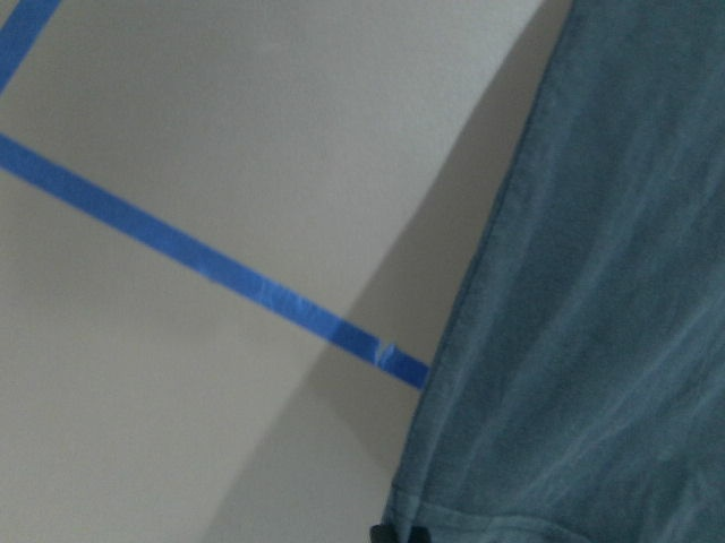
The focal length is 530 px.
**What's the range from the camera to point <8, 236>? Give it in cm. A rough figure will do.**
16cm.

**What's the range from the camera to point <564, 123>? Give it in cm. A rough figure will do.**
20cm.

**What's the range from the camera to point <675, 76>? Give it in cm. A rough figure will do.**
21cm.

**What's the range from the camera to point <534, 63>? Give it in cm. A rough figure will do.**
20cm.

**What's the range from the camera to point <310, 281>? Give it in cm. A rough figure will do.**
18cm.

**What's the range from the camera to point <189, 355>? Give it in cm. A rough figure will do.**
18cm.

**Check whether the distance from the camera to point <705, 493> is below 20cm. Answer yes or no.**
No.

